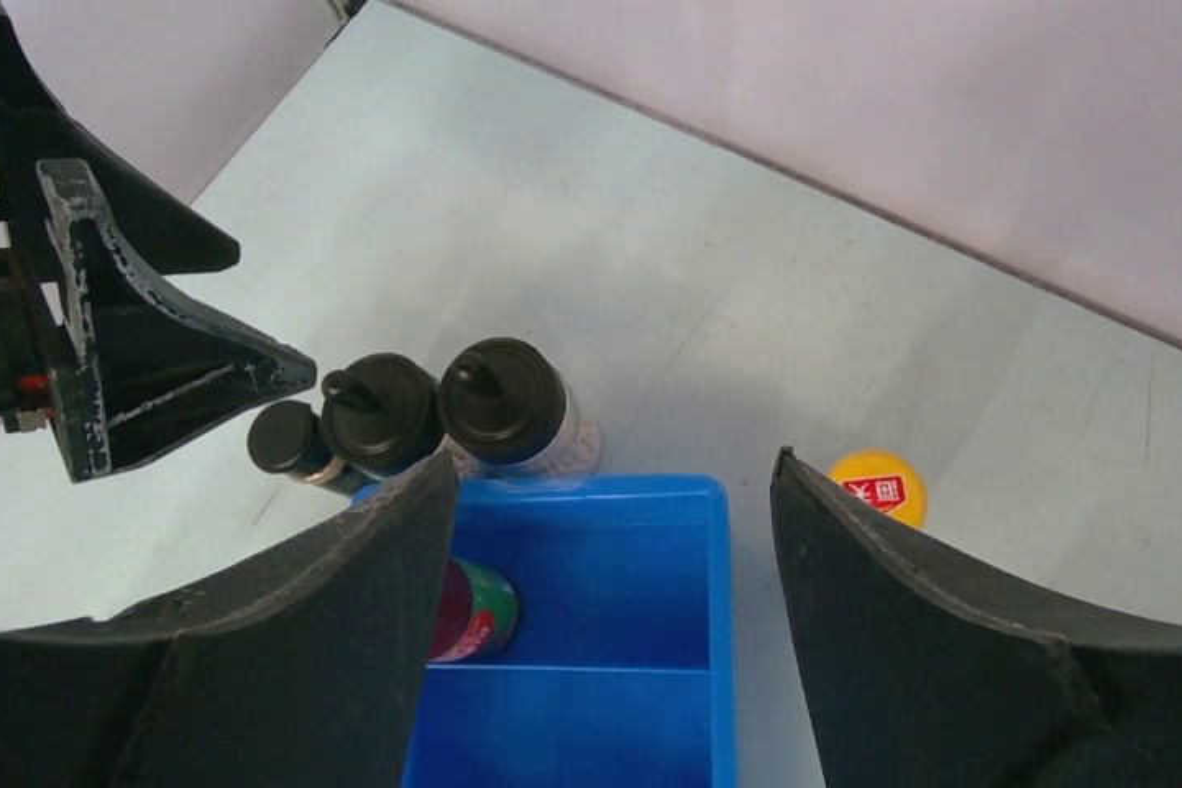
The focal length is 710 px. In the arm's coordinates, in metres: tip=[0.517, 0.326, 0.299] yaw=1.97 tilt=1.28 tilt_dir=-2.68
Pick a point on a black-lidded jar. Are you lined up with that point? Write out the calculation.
Black-lidded jar: pixel (383, 427)
Spot straight below the gripper: (710, 601)
Error right in the picture ~ -0.154 m
Error up in the picture ~ 0.078 m
Picture right, in the arm's axes = (cos(yaw), sin(yaw)) = (cos(1.97), sin(1.97)) = (-0.389, 0.921)
Picture up, in the arm's axes = (-sin(yaw), cos(yaw)) = (-0.921, -0.389)
Move = error right * picture right + error up * picture up = -0.154 * (-0.389, 0.921) + 0.078 * (-0.921, -0.389) = (-0.012, -0.172) m
Goal = tip + move = (0.517, 0.326) + (-0.012, -0.172) = (0.505, 0.154) m
Length of the move = sqrt((-0.012)**2 + (-0.172)**2) = 0.172 m
Lined up (within 0.02 m)? 0.172 >= 0.02, so no
